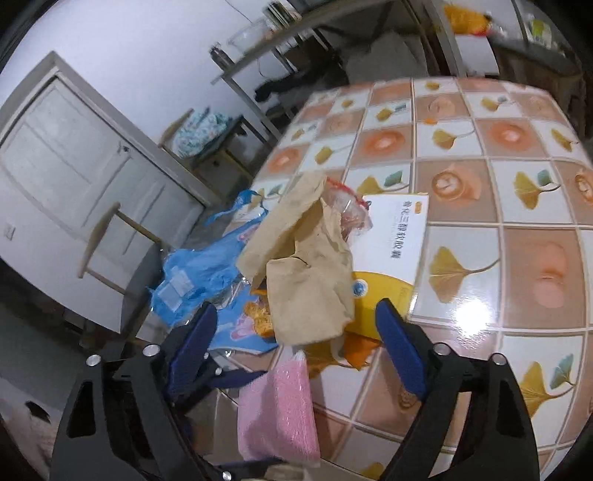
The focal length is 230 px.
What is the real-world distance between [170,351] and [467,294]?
20.3cm

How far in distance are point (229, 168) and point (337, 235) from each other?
4.322 ft

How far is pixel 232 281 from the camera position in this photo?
29.3cm

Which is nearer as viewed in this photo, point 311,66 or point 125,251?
point 311,66

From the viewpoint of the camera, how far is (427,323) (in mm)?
153

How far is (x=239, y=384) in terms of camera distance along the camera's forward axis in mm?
182

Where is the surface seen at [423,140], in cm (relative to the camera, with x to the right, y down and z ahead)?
(18.0, -14.5, 25.4)

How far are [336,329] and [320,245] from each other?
0.278 ft

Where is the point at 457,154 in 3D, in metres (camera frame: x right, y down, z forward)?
(0.201, -0.111, 0.210)

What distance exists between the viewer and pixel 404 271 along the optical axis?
15.6 cm

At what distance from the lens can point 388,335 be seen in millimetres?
94

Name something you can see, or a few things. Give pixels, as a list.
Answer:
- clear bag [347, 207]

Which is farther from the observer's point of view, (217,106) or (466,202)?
(217,106)

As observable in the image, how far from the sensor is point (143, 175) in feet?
4.688

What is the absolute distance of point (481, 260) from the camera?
147mm

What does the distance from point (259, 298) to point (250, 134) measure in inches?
57.70

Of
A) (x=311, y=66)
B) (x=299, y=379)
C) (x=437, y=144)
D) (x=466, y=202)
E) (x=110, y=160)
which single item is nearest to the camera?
(x=299, y=379)

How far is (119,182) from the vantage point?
1292 mm
